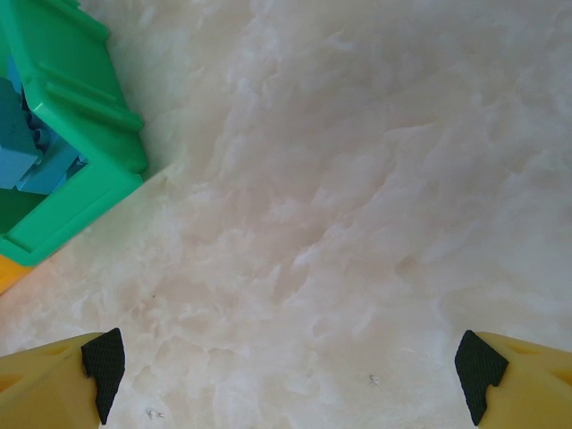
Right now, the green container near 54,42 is 10 inches from the gripper tips.
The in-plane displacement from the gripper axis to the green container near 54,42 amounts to 6 inches left and 3 inches up.
